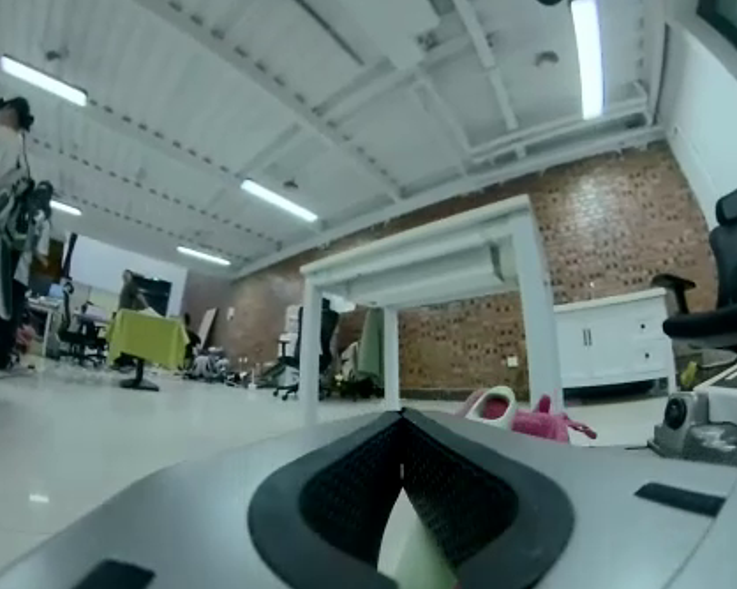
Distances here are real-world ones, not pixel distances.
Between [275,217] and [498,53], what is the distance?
4.05m

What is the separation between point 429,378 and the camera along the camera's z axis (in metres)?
2.81

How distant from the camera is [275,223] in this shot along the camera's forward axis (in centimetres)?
469.5

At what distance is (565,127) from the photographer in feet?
6.55

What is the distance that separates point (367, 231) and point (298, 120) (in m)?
1.90

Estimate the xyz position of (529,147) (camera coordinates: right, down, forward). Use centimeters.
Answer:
(183.2, -169.2, 248.0)

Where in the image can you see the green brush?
(420, 584)

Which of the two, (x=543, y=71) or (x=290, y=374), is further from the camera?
(x=290, y=374)

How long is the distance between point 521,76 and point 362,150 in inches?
75.94

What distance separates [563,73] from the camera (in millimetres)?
1629

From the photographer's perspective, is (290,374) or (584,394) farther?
(290,374)

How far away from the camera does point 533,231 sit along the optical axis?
0.52 meters

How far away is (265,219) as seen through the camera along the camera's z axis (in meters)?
4.57

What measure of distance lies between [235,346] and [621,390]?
623.2 centimetres

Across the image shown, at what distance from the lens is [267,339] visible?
4747 mm

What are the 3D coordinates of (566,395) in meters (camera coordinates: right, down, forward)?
(1.631, 0.877, 1.821)

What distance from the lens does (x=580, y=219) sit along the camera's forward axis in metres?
2.10

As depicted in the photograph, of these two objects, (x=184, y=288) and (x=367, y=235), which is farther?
(x=184, y=288)
